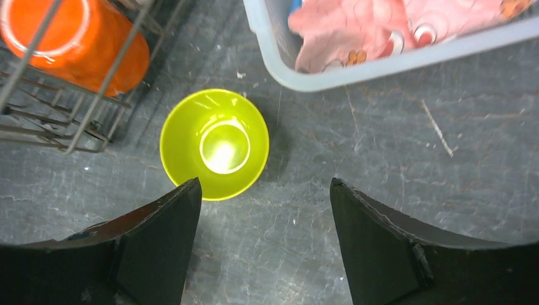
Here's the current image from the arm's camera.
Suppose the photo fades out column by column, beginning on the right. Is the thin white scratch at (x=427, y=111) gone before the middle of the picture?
yes
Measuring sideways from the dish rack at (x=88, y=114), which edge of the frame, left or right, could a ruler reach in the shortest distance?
left
